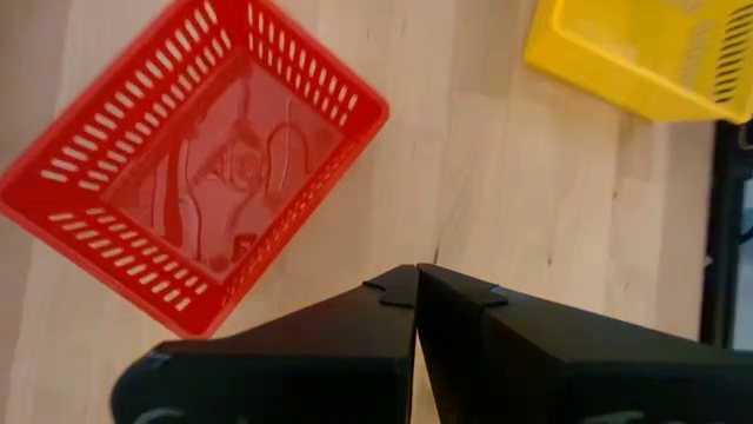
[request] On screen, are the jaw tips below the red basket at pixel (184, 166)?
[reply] yes
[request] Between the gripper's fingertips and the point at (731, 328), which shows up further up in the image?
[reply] the gripper's fingertips
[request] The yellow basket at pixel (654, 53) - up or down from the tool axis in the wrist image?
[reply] up
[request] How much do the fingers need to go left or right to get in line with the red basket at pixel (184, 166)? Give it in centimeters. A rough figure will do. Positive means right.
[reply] -13
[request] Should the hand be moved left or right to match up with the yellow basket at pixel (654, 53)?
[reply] right
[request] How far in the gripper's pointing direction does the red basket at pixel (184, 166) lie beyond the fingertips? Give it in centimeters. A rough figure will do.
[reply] 13
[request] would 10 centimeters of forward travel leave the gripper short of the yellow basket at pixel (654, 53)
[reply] yes
